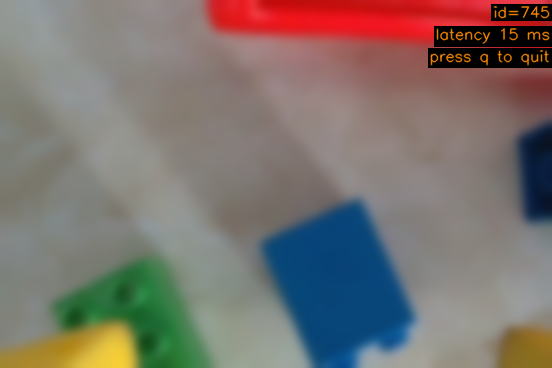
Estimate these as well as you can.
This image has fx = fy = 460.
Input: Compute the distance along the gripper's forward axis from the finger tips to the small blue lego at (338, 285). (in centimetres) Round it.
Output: About 3 centimetres
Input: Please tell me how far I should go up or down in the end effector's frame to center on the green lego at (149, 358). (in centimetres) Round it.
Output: 3 centimetres down
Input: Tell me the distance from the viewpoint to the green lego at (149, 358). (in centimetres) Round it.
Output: About 13 centimetres
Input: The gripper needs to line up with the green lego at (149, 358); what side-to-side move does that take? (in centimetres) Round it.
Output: 5 centimetres left
